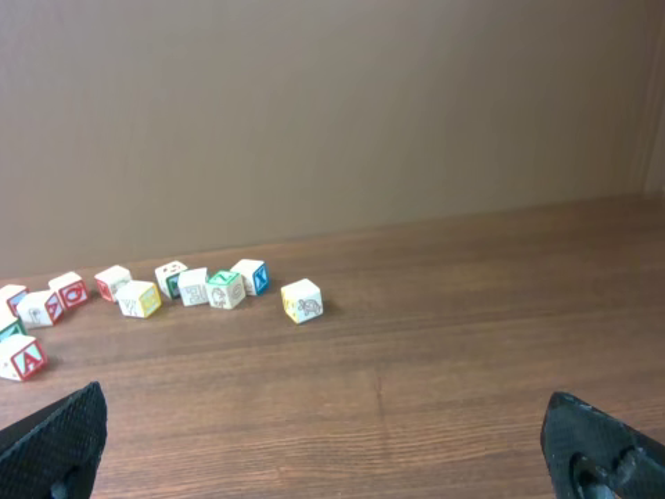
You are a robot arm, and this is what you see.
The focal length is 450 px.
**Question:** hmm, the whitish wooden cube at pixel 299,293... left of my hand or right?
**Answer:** Left

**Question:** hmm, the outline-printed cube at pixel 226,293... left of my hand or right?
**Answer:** Left

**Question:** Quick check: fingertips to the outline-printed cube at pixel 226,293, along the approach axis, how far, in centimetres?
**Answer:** Roughly 34.7 cm

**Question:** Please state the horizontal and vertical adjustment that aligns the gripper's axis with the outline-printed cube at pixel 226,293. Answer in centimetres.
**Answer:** 10.8 cm left and 17.3 cm down

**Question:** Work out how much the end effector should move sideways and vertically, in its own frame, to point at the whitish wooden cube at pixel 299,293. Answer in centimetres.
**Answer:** 2.8 cm left and 15.6 cm down

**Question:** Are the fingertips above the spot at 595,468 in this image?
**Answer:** Yes

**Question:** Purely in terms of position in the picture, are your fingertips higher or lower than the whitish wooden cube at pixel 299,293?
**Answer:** Lower

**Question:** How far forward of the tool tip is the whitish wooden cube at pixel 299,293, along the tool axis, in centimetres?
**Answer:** Roughly 31.9 cm

